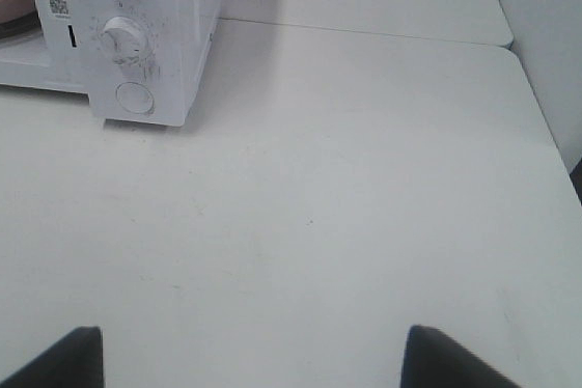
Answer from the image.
Query: Judging by the camera view, is the round button at [134, 98] farther away than 30 in from the gripper's fingertips, straight-line? (yes/no)
Result: no
Query: is the robot's hand on the left or right of the white microwave at [134, 54] in this shot?
Result: right
Query: Should the gripper go up or down in the frame to approach the white microwave at [134, 54]?
Result: up
